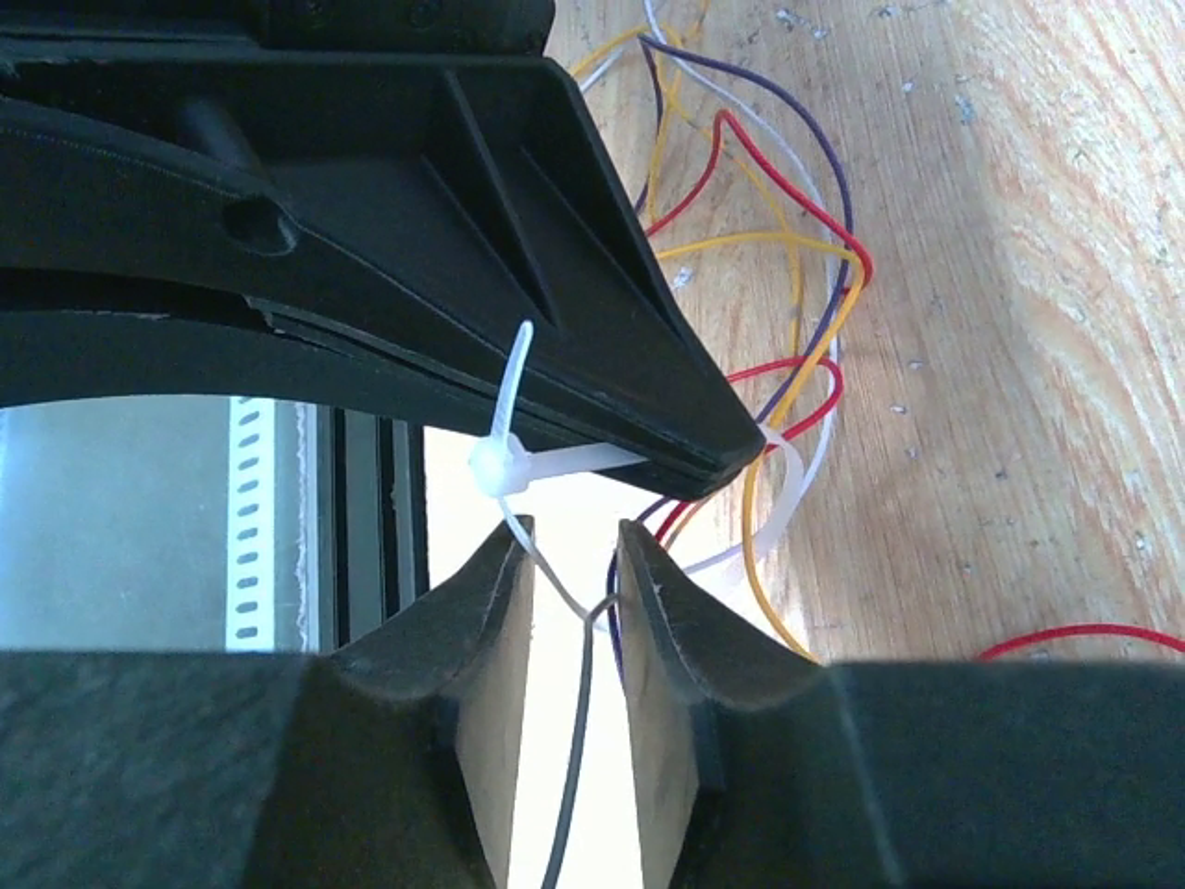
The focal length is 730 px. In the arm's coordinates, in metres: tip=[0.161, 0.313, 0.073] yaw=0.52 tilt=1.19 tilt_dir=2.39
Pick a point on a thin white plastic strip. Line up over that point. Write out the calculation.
Thin white plastic strip: at (252, 415)
Going straight down, the gripper lands at: (719, 554)
Gap right in the picture: about -0.241 m
Gap up in the picture: about 0.076 m
Picture right, in the arm's axes = (cos(yaw), sin(yaw)) = (cos(0.52), sin(0.52)) = (0.868, 0.497)
Picture up, in the arm's axes = (-sin(yaw), cos(yaw)) = (-0.497, 0.868)
Move = gap right * picture right + gap up * picture up = -0.241 * (0.868, 0.497) + 0.076 * (-0.497, 0.868) = (-0.247, -0.054) m
New position = tip + move = (0.161, 0.313) + (-0.247, -0.054) = (-0.086, 0.259) m
Distance to move = sqrt((-0.247)^2 + (-0.054)^2) = 0.253 m
Lined up to begin with (within 0.02 m)? 0.253 >= 0.02, so no
